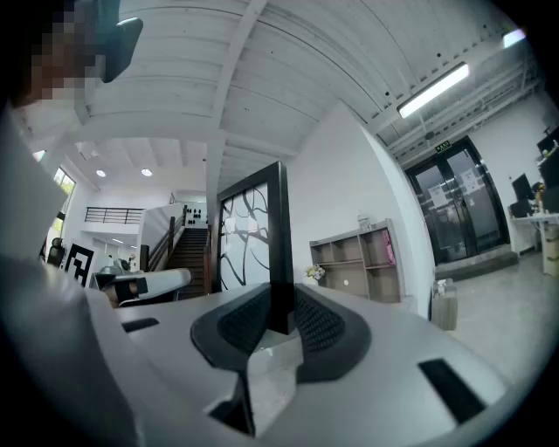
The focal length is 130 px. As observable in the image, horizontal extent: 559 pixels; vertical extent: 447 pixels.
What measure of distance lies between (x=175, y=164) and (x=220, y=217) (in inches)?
212.30

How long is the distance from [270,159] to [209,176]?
111.7 centimetres

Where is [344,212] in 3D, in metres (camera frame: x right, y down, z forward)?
(0.610, -0.080, 1.209)

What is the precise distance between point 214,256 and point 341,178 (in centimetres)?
137.4

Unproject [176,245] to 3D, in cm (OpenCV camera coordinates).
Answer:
(-401.8, 95.7, 419.1)

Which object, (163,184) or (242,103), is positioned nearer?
(242,103)

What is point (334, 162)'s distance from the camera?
1.315 meters

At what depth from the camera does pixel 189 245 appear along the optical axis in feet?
14.874

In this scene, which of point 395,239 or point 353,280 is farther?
point 353,280

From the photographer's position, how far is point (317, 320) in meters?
0.075

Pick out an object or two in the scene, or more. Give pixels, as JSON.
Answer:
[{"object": "shelf", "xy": [358, 257]}]

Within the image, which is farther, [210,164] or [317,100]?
[210,164]

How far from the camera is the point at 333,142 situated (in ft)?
4.288

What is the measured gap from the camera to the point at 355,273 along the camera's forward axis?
1062 millimetres

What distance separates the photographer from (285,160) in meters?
2.237

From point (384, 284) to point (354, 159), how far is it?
1.123 metres

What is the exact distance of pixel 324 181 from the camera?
1.446 m

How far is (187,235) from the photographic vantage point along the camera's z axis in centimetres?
515.9
